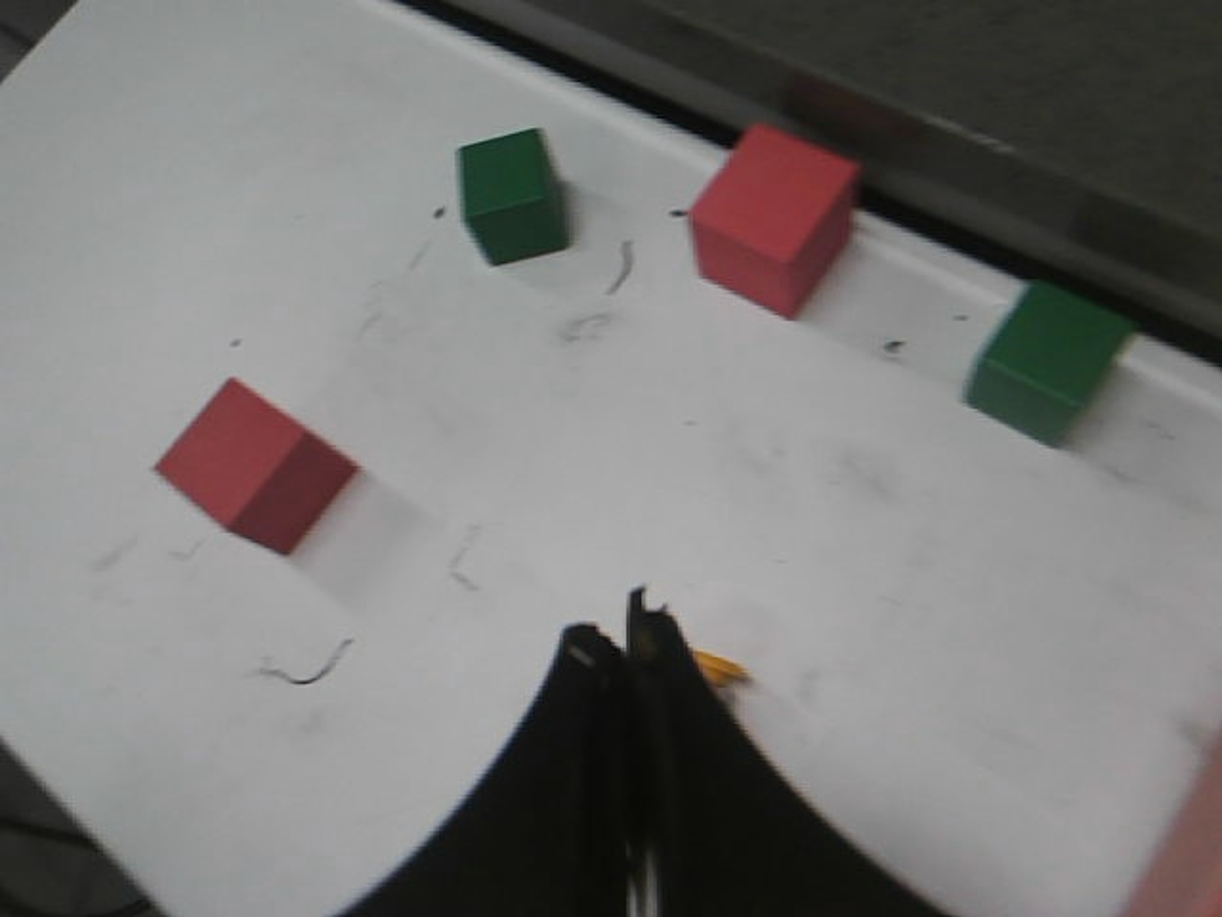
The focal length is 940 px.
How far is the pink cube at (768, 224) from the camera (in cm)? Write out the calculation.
Physical size ≈ 8.1 cm
Opposite edges: (735, 292), (809, 143)
Apparent size = √((809 - 735)² + (292 - 143)²) = 166 px
Depth = focal length × physical size / apparent size = 940 × 8.1 / 166 = 45.9 cm
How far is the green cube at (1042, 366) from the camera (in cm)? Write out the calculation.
Physical size ≈ 6.3 cm
Opposite edges: (1009, 422), (1083, 298)
Apparent size = √((1083 - 1009)² + (422 - 298)²) = 144 px
Depth = focal length × physical size / apparent size = 940 × 6.3 / 144 = 41.1 cm
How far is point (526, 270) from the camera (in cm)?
53.9
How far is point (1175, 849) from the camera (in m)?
0.358
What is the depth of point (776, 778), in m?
0.080
